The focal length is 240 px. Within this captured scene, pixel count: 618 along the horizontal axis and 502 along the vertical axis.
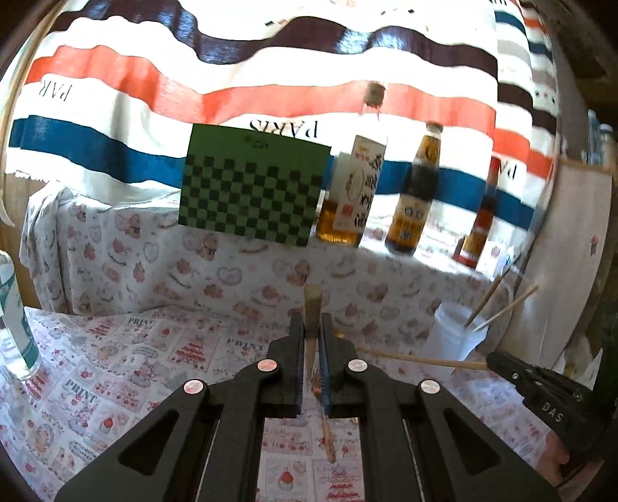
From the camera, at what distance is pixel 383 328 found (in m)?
0.393

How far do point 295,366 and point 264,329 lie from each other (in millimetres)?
285

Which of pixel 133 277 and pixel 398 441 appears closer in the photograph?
pixel 398 441

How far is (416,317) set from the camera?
1.285 feet

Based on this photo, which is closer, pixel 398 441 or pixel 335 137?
pixel 398 441

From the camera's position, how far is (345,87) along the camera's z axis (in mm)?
309

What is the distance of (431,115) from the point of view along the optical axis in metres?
0.324

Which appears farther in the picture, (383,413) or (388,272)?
(388,272)

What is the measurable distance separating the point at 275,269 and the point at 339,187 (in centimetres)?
14.3

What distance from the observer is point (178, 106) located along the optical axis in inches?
10.81

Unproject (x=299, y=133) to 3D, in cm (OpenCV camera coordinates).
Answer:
(-1.3, -20.2, 34.7)

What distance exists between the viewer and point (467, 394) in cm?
26.7

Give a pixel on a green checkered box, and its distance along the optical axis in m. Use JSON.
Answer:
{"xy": [250, 189], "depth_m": 0.266}

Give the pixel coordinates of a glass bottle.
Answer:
(16, 320)

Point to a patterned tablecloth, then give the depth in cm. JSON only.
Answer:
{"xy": [116, 366], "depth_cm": 19.1}

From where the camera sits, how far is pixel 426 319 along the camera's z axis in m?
0.398

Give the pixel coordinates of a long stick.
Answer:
(420, 360)

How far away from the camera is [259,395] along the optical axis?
0.207 feet

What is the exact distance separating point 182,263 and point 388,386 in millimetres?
319

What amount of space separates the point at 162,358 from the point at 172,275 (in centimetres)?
12.5

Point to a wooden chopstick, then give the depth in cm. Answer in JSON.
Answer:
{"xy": [312, 304], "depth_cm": 10.6}

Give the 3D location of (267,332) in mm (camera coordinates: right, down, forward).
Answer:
(-61, 113, 345)
